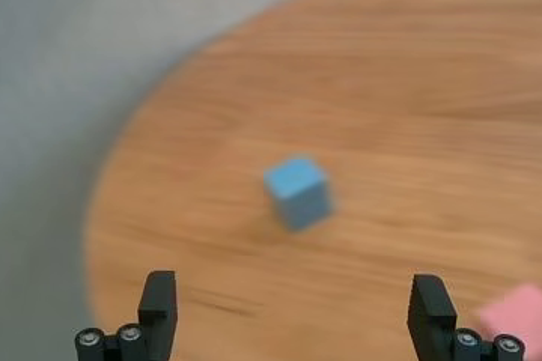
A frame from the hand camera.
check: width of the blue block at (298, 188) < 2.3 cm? No.
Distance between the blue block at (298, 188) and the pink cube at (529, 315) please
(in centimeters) 14.3 cm.
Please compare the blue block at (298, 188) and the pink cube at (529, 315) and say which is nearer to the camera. The pink cube.
